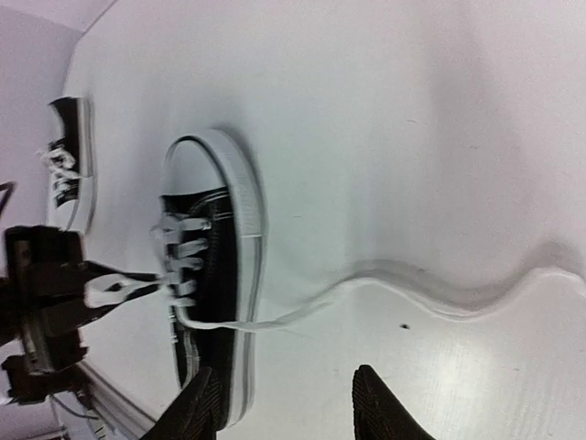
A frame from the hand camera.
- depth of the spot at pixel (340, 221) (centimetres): 20.3
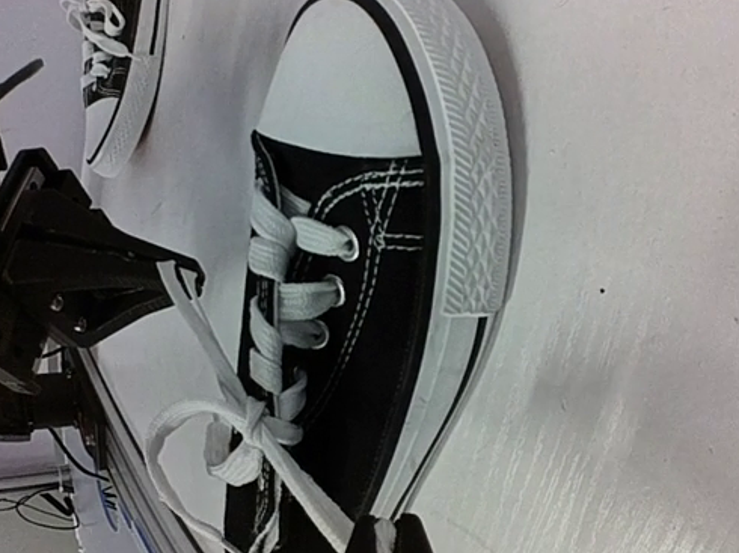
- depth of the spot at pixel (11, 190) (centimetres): 19.4
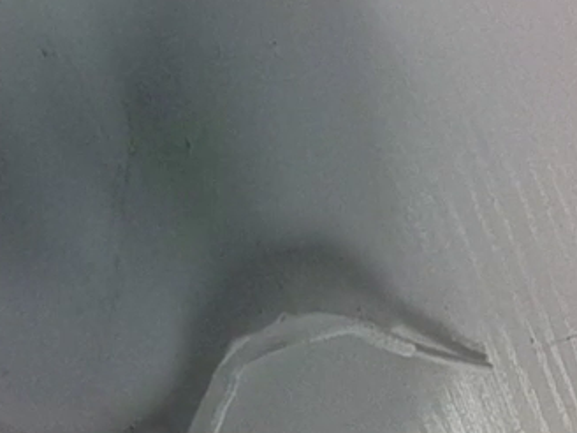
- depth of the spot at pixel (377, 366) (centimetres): 11.7
